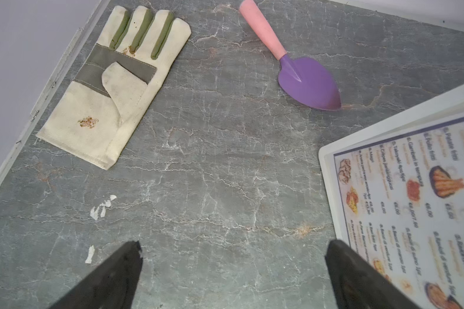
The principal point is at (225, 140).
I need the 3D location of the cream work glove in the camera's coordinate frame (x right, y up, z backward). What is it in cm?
-20.3, 3.2, -30.3

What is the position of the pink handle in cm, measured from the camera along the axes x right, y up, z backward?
3.1, 19.0, -30.9

